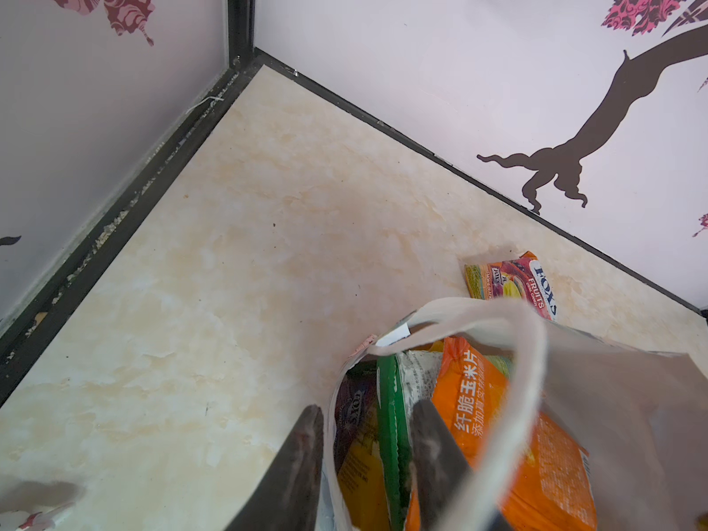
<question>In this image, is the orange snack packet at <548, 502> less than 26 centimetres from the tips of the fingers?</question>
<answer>yes</answer>
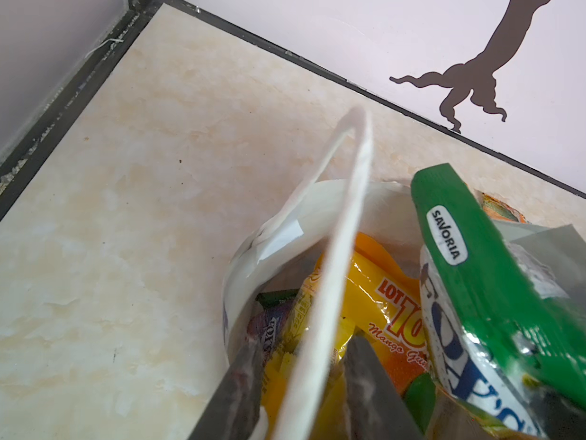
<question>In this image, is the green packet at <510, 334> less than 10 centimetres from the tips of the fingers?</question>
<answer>yes</answer>
